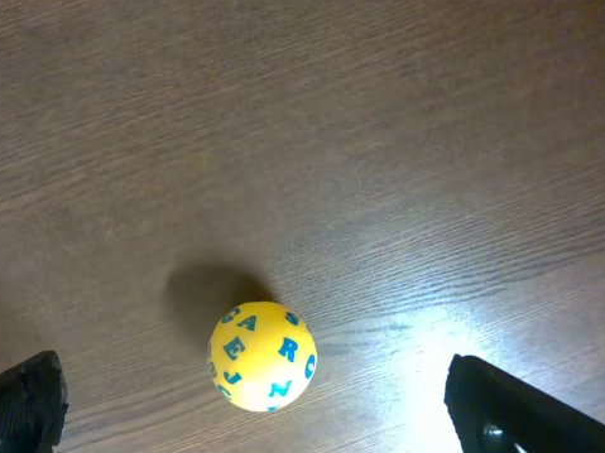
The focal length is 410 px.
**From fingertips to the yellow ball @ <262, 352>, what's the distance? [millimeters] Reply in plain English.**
From the end effector fingertips to the yellow ball @ <262, 352> it is 137 mm.

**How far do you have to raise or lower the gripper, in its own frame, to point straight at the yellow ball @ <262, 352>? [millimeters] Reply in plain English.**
In the end effector's frame, the vertical correction needed to align with the yellow ball @ <262, 352> is 88 mm down.

